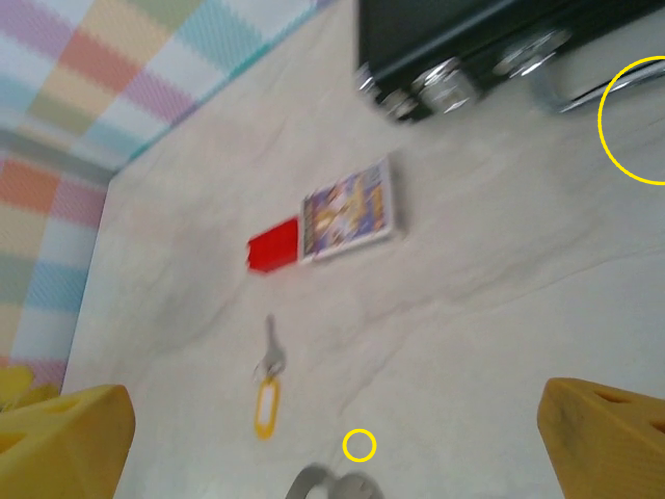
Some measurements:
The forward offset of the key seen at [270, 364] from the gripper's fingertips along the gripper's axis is 20cm.
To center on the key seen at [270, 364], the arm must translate left.
